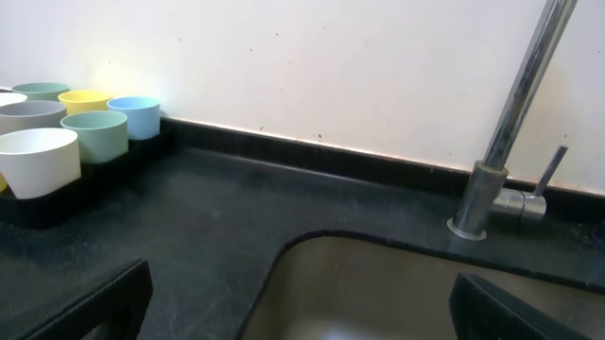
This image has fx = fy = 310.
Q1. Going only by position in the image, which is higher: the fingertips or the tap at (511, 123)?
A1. the tap at (511, 123)

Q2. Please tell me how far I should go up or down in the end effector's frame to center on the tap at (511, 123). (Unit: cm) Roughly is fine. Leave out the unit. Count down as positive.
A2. 4

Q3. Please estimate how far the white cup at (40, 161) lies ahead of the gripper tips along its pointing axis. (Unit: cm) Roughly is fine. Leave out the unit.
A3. 22

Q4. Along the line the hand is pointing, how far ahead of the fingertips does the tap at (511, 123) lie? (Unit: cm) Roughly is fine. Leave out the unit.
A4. 26

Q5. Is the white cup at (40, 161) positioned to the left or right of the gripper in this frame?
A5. left

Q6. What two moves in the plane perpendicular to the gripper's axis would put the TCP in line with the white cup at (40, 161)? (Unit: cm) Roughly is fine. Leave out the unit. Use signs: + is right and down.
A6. (-28, 7)

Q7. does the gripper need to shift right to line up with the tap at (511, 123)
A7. yes

